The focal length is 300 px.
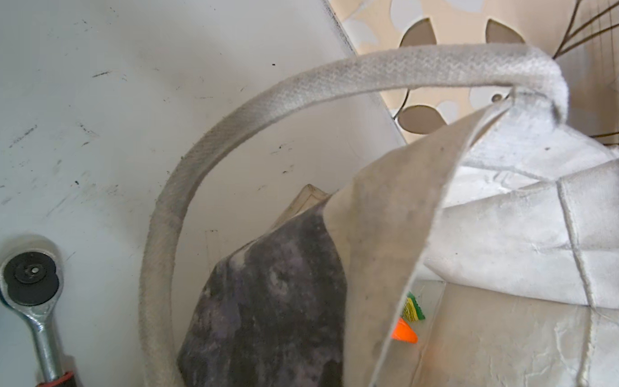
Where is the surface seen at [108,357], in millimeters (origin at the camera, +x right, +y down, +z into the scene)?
(-143, 112, 236)

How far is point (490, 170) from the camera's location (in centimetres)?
14.7

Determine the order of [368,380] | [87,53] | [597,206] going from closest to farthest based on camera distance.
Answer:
[368,380] < [597,206] < [87,53]

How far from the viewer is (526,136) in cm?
10.6

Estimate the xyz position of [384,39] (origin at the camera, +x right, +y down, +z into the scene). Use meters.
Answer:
(0.134, -0.249, 0.527)

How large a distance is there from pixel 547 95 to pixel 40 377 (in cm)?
30.4

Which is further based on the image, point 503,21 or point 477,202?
point 503,21

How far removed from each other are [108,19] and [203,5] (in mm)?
98

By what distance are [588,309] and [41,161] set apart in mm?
395

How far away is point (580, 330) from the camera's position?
18.9 cm

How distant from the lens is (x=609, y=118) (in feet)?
1.439

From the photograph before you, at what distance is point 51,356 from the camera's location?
0.211 metres

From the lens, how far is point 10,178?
222mm

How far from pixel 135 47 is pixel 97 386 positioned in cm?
25.0

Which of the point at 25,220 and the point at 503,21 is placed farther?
the point at 503,21

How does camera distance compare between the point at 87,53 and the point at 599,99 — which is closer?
the point at 87,53

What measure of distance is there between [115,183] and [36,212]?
49mm

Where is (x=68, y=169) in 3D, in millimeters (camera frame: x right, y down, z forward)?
(-169, -15, 243)

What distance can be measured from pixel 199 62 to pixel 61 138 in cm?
13.8

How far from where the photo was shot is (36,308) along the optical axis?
0.686 ft

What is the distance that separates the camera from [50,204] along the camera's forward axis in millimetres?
233

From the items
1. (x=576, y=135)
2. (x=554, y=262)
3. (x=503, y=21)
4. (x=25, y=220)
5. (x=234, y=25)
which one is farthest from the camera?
(x=503, y=21)

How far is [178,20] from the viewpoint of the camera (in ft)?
1.050
